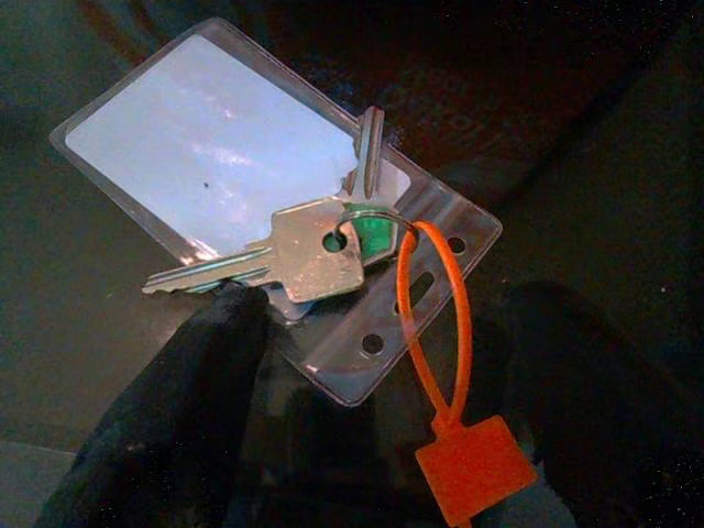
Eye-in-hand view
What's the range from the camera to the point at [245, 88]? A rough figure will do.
14cm.
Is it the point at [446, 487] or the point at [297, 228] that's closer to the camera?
The point at [446, 487].
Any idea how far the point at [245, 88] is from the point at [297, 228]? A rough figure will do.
6cm.
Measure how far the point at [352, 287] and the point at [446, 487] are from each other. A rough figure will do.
5cm.
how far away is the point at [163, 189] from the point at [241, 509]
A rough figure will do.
9cm.
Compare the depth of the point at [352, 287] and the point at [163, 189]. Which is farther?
The point at [163, 189].
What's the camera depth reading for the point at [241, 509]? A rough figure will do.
10cm.
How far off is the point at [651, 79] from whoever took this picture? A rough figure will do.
15cm.
